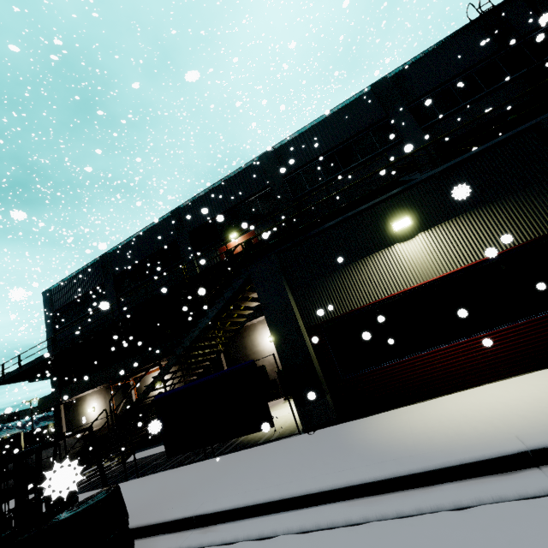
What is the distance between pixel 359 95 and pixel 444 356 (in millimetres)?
16585

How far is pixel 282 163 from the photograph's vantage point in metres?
18.2

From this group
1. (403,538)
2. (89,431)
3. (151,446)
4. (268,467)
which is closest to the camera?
(403,538)

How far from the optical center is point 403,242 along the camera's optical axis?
7.23 meters

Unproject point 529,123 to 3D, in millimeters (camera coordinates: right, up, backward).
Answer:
(5907, 3473, -6332)

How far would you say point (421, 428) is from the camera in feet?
15.5

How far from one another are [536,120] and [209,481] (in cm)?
1096

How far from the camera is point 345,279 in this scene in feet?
25.1

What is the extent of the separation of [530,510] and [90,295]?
27920 mm

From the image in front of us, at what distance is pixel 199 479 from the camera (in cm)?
633

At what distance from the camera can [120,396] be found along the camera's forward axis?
67.4ft

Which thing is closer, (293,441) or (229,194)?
(293,441)

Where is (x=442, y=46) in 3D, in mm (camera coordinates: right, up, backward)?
(9480, 12808, -15438)

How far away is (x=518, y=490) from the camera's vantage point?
9.48 ft

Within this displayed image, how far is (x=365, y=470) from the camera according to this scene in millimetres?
3959

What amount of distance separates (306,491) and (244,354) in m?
13.5

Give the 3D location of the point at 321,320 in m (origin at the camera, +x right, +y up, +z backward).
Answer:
(1.34, -1.32, -7.74)

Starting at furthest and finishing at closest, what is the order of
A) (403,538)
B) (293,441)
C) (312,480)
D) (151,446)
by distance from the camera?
(151,446) > (293,441) > (312,480) > (403,538)

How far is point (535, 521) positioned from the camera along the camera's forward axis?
101 inches

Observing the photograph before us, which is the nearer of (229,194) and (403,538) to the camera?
(403,538)

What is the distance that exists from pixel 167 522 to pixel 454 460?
480 centimetres

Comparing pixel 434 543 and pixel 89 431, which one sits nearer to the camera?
pixel 434 543

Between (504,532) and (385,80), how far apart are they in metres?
19.9
